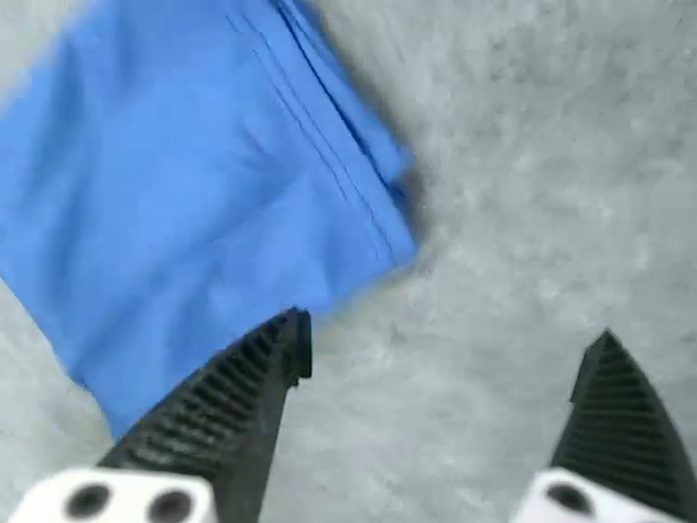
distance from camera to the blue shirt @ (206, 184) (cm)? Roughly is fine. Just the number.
22

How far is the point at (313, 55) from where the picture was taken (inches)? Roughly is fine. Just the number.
8

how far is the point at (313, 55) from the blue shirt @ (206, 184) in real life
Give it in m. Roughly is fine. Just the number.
0.07

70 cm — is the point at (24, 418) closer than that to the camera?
Yes.

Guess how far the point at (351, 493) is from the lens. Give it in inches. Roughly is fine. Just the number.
10

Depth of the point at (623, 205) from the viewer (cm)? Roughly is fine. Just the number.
20

